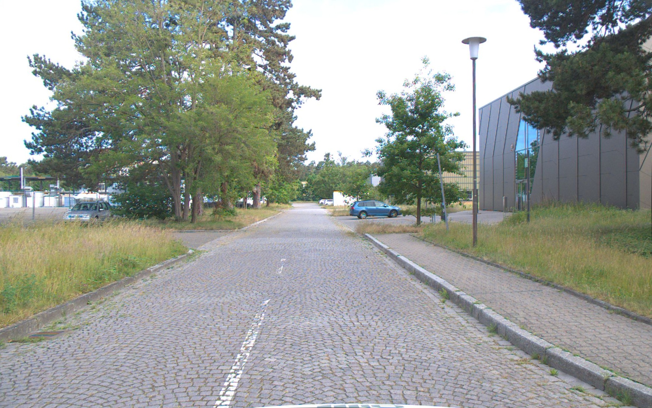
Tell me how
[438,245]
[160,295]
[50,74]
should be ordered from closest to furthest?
[160,295]
[438,245]
[50,74]

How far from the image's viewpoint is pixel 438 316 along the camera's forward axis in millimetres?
7705

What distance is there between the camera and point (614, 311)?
705 cm

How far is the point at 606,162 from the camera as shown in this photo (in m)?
32.2

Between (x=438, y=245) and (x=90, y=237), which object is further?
(x=438, y=245)

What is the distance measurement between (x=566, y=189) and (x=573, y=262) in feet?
97.6

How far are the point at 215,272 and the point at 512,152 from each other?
129ft

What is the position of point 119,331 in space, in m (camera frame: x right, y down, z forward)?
(-2.63, 1.54, 6.80)

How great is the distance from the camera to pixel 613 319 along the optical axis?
265 inches

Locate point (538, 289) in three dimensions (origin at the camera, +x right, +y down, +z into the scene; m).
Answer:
(3.31, 1.35, 8.75)

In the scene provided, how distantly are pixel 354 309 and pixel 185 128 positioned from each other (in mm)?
22053

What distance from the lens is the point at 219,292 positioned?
9381 mm

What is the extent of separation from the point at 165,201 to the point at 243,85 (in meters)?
7.66

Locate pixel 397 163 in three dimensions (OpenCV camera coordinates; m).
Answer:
(3.04, -1.62, 25.05)

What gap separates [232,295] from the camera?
8.95 m

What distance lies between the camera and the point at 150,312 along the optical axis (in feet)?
25.9

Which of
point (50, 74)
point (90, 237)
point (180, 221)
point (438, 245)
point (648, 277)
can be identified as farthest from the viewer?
point (50, 74)

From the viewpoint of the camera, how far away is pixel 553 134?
18966mm

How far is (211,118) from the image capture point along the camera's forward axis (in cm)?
2861

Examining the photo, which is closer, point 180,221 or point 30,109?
point 180,221

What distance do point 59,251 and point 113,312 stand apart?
3584mm

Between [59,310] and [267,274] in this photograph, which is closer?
[59,310]

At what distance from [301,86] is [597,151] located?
69.6 feet
